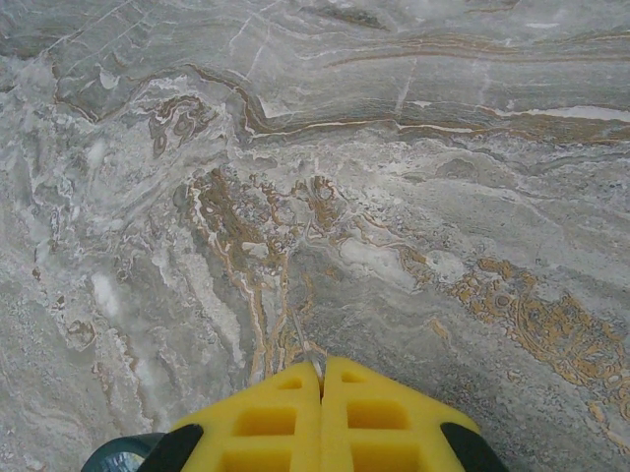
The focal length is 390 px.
Can you tell how far the key at 309,352 is from the camera?
Answer: 6.7 inches
Can you tell how far the spot at 36,422 is from the camera?
Answer: 8.1 inches
Can you tell how far the spot at 482,411 is from the camera?
Answer: 5.6 inches
Can you tell how far the spot at 289,211 is from the camera?
Answer: 7.9 inches
Can you tell how far the spot at 541,283 is from the camera?
Answer: 6.0 inches
Can you tell how far the spot at 182,99 is from the camera?
Answer: 10.3 inches
What is the direct line distance between the key at 309,352 and the spot at 598,329?
Answer: 4.4 inches
Which is farther from the spot the photo was taken from, the spot at 598,329 or the spot at 286,133?
Answer: the spot at 286,133
